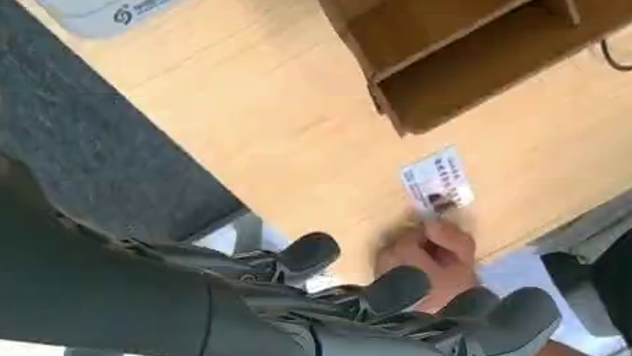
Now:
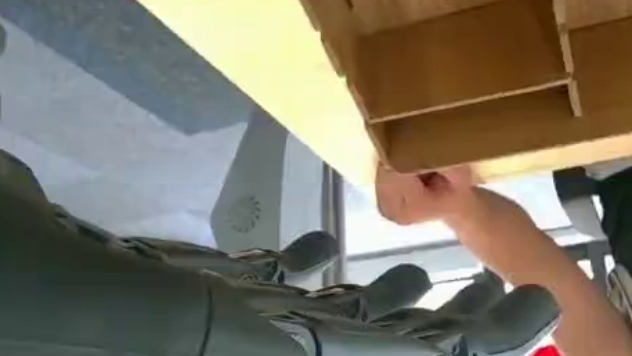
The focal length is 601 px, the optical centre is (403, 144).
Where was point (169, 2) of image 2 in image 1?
[135, 71]
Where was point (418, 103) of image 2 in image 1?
[421, 45]
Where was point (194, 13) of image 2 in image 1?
[161, 81]
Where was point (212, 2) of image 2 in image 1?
[179, 64]
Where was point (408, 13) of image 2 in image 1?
out of view
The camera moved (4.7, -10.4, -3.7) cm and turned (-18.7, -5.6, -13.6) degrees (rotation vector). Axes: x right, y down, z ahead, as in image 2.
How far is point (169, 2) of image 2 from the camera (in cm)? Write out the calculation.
In image 1: (135, 71)
Lens distortion: small
Without the rotation = (135, 71) rotated by (18.7, 5.6, 13.6) degrees = (227, -197)
Disparity in y = -197 - 2 = -199 px
Pixels from centre = -197 - 144 = -341 px
Depth = (focal length · move down - pixels from centre · move ahead) / disparity = (601 · (-10.4) - (-341) · (-3.7)) / (-199) = (-6250.4 - 1261.7) / (-199) = -7512.1 / (-199) = 37.7 cm
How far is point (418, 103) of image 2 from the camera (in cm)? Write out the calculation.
In image 1: (421, 45)
Lens distortion: small
Without the rotation = (421, 45) rotated by (18.7, 5.6, 13.6) degrees = (537, -161)
Disparity in y = -161 - 103 = -264 px
Pixels from centre = -161 - 144 = -305 px
Depth = (focal length · move down - pixels from centre · move ahead) / disparity = (601 · (-10.4) - (-305) · (-3.7)) / (-264) = (-6250.4 - 1128.5) / (-264) = -7378.9 / (-264) = 28.0 cm
